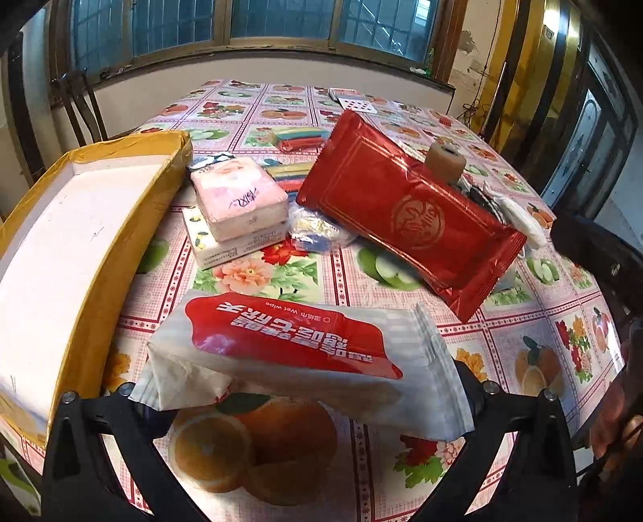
> Which is at less depth: the surface at (469, 105) or the surface at (146, 296)?
the surface at (146, 296)
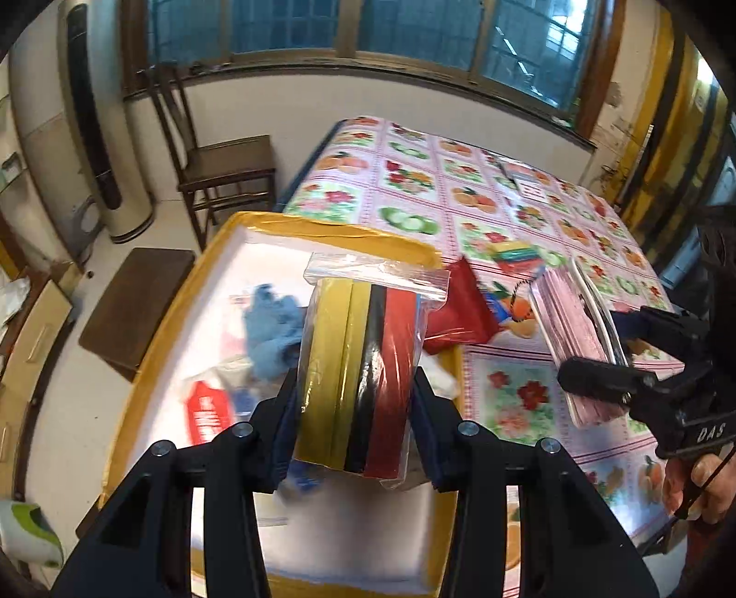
> Which is at less depth: the surface at (295, 542) or the surface at (469, 373)?
the surface at (295, 542)
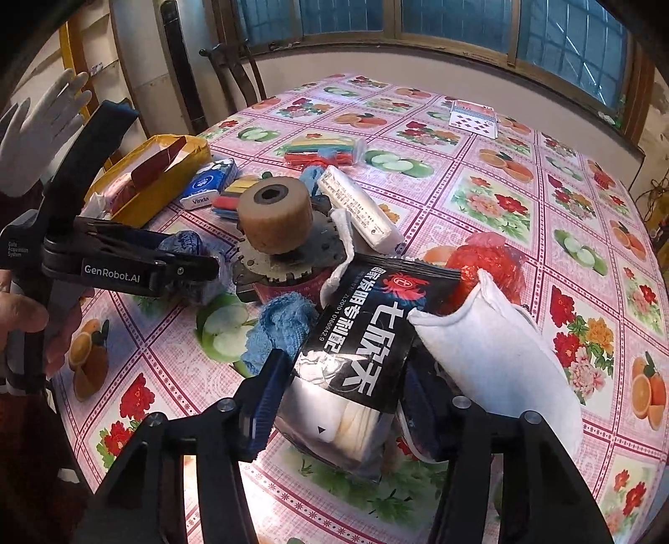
> Which is at less depth: the surface at (452, 148) or the surface at (174, 305)?
the surface at (174, 305)
